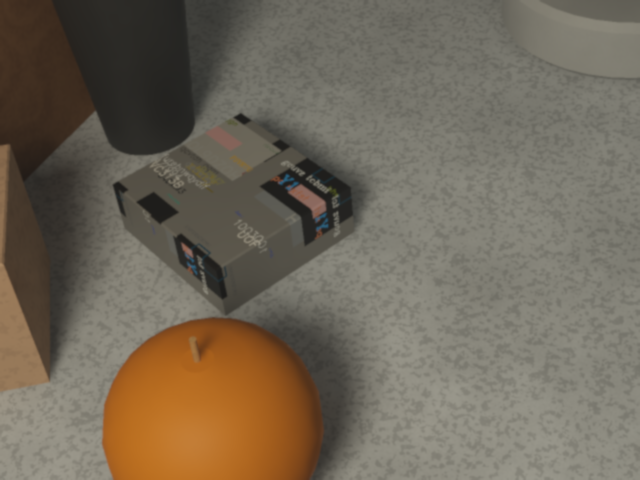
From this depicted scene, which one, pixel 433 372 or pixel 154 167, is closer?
pixel 433 372

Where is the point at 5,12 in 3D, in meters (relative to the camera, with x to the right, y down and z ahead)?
(-0.148, -0.107, 0.514)

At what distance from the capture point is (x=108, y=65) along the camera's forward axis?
1.711 feet

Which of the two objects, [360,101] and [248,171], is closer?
[248,171]

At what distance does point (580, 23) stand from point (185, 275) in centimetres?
24.4

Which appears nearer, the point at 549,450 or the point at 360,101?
the point at 549,450

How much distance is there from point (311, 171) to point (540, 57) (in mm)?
169

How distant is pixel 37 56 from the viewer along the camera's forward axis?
54.3 cm

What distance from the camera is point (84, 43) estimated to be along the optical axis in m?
0.516

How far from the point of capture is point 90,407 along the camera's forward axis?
0.445m

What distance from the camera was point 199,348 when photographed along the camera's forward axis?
14.44 inches

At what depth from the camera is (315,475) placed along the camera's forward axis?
412 mm

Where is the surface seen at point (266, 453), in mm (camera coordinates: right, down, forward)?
(-17, 70, 355)

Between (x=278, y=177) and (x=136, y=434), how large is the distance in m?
0.173

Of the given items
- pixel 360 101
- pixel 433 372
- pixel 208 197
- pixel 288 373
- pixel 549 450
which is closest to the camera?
pixel 288 373

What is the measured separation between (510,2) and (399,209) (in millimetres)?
157

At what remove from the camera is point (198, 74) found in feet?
2.021

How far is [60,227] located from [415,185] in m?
0.174

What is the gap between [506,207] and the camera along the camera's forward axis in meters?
0.513

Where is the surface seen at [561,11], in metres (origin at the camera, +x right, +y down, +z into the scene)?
(0.126, -0.119, 0.568)

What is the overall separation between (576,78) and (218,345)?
0.987 ft

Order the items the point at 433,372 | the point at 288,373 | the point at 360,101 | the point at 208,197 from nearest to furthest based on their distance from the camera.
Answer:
1. the point at 288,373
2. the point at 433,372
3. the point at 208,197
4. the point at 360,101

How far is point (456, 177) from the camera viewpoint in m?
0.532
